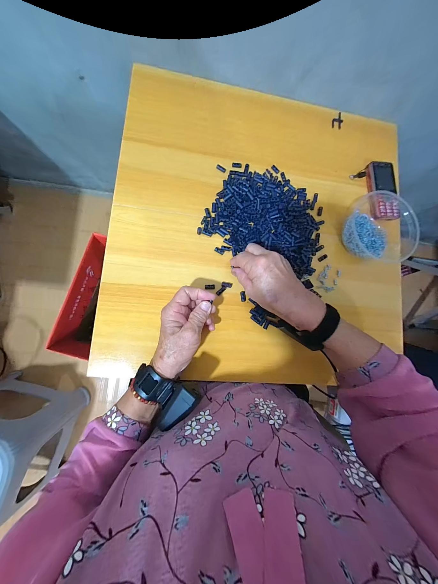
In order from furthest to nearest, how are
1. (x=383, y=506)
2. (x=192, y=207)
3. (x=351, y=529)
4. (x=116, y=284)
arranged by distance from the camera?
(x=192, y=207) > (x=116, y=284) > (x=383, y=506) > (x=351, y=529)

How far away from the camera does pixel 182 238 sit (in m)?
0.371

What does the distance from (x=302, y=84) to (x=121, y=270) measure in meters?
0.521

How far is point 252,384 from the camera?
0.359 meters

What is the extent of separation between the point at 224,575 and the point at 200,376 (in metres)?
0.232

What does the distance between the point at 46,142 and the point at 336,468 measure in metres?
0.975

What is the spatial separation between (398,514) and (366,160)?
58.9cm

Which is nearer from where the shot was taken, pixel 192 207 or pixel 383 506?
pixel 383 506

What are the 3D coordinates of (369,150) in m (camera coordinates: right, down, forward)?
(0.337, -0.316, 0.446)

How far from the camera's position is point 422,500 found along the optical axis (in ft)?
0.594

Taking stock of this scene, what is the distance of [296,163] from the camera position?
1.401 feet

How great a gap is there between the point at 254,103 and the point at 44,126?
561 mm

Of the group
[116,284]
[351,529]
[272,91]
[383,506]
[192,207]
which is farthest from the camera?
[272,91]

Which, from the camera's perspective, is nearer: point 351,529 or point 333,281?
point 351,529

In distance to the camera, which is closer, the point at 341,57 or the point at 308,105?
the point at 341,57

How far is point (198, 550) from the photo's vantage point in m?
0.148

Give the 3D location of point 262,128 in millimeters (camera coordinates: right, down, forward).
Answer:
(91, -343, 417)

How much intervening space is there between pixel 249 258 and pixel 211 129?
31.1cm

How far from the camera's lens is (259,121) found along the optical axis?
0.417 meters

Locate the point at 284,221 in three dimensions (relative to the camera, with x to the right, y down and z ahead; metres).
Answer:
(0.128, -0.138, 0.389)

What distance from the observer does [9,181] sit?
2.525 ft

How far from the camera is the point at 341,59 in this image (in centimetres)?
37.8

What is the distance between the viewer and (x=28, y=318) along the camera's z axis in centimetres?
76.7
